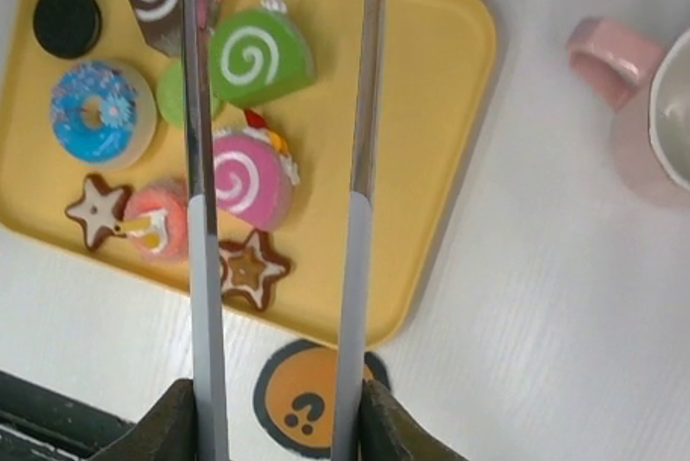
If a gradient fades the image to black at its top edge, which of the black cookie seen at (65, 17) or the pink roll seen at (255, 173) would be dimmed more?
the black cookie
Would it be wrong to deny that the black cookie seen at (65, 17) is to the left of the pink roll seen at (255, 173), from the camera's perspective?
yes
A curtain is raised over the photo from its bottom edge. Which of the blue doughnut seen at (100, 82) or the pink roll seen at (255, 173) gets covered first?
the pink roll
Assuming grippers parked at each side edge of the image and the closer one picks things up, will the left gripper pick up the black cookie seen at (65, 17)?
yes
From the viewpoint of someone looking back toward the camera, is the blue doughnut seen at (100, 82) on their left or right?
right
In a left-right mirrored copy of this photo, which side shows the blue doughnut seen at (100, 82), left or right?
right
